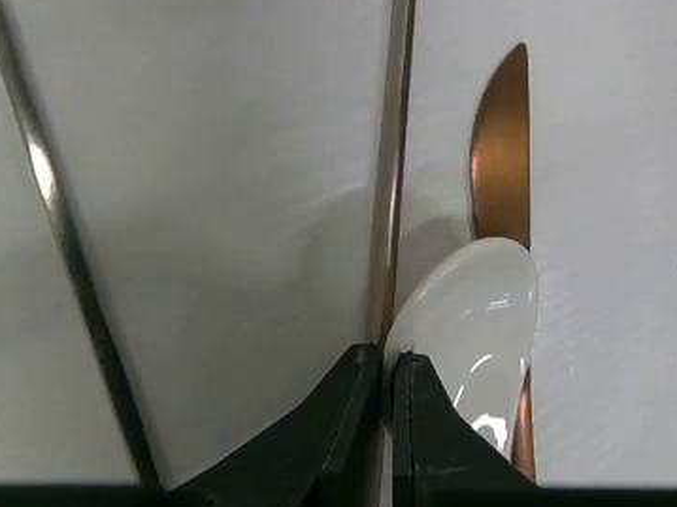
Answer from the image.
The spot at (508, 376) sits 0.16 m from the camera.
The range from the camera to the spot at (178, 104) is 0.13 m.
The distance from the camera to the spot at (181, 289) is 0.14 m.
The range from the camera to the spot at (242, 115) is 0.14 m.
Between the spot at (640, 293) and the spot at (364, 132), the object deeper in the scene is the spot at (640, 293).
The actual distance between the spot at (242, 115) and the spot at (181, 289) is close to 0.03 m.
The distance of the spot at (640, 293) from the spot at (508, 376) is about 0.05 m.
